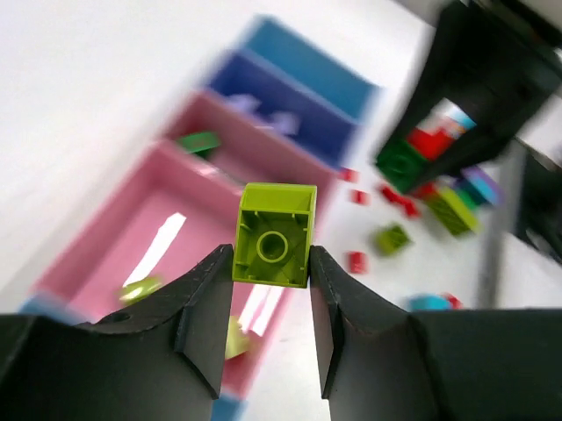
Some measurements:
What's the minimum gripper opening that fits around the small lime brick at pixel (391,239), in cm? Best guess: 3.8 cm.
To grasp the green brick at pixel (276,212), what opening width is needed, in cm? My estimate is 3.1 cm.
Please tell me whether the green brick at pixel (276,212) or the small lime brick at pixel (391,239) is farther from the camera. The small lime brick lies farther out.
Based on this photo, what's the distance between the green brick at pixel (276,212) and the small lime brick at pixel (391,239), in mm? roughly 303 mm
